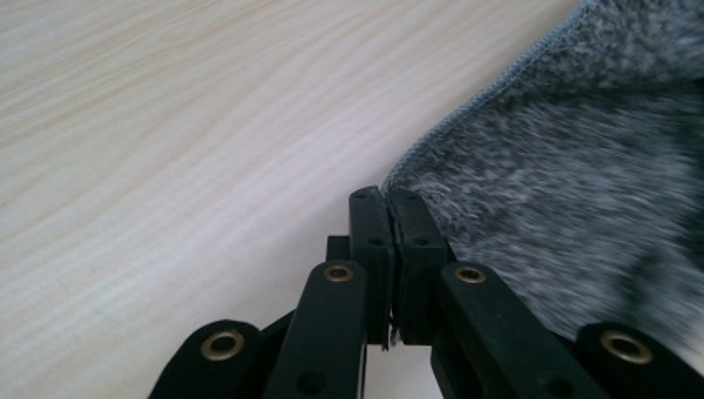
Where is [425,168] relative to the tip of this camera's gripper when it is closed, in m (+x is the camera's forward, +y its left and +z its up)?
(0.062, -0.026, 0.023)

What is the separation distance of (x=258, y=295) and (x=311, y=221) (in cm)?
4.0

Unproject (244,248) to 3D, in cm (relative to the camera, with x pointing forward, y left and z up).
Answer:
(16.2, 4.8, -2.2)

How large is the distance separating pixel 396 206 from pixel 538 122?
0.397 feet

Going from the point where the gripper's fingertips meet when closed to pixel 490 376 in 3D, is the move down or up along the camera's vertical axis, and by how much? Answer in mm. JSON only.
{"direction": "down", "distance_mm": 19}

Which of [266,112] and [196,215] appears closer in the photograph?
[196,215]

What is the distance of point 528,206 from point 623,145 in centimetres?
6.4

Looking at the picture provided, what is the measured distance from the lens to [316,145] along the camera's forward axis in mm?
186

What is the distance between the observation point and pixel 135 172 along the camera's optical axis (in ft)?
0.576

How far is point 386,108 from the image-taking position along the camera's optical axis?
0.647 feet

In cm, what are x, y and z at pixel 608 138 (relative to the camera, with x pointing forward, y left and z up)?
(18.3, -13.1, 3.1)

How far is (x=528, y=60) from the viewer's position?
0.185 metres

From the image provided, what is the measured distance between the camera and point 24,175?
172 mm

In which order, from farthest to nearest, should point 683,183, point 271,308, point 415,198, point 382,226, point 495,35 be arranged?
point 495,35
point 683,183
point 271,308
point 415,198
point 382,226

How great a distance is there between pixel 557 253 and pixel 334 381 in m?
0.150

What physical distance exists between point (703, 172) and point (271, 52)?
0.771 ft

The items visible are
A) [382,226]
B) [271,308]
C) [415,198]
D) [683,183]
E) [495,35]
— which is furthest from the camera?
[495,35]

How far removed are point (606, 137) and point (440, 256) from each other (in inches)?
6.15

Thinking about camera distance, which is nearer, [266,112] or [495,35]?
[266,112]

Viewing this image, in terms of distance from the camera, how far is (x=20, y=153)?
0.177 metres

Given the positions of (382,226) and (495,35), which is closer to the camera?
(382,226)

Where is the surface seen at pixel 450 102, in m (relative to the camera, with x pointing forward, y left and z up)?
(0.201, -0.055, 0.055)

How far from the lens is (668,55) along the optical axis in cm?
19.4

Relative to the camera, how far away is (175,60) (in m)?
0.206

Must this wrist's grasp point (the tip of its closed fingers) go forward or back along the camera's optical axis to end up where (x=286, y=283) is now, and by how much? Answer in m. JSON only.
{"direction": "forward", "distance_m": 0.043}

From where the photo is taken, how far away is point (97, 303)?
15.0 cm

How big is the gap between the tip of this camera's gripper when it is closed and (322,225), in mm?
59
